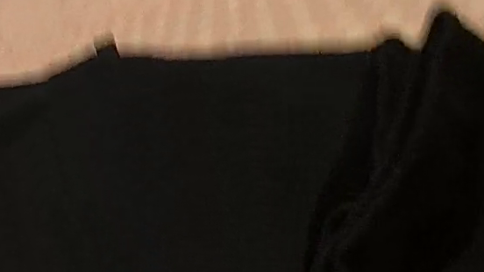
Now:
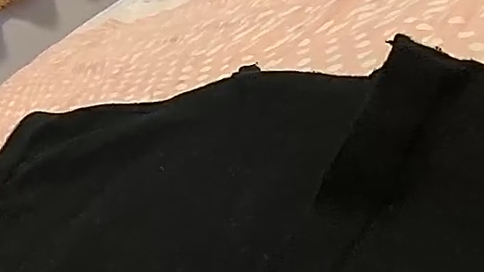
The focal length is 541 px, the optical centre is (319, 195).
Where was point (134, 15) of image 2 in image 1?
out of view
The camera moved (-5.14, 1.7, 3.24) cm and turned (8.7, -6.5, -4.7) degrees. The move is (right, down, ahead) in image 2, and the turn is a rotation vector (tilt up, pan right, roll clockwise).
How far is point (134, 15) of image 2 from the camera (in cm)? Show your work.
In image 1: out of view, so can't triangulate
Estimated depth ≈ 72.6 cm
